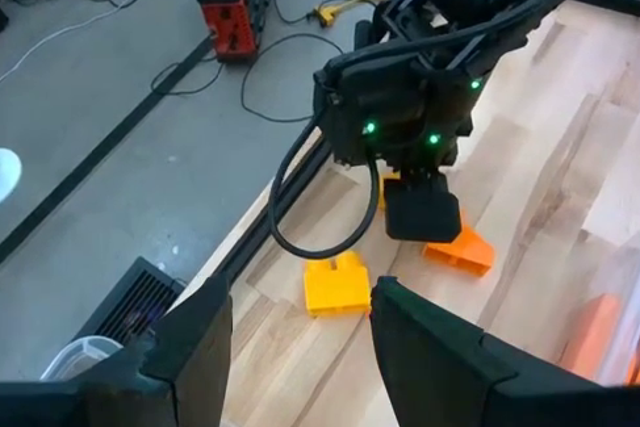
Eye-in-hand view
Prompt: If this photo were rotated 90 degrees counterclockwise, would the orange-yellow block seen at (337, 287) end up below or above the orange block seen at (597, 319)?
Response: Below

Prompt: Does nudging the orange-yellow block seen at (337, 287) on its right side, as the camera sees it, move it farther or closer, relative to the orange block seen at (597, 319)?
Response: Farther

